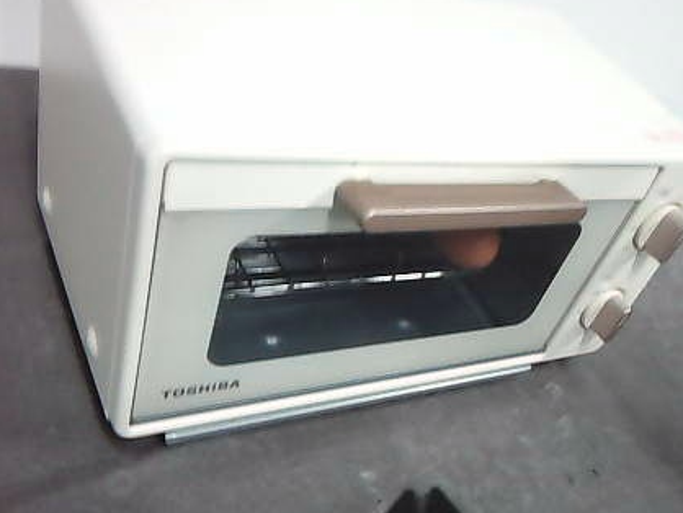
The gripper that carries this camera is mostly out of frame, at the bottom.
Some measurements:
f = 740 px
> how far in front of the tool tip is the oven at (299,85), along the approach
10.1 inches
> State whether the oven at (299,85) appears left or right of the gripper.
left
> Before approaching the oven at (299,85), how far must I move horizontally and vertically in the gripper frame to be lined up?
left: 2.3 inches; up: 2.2 inches
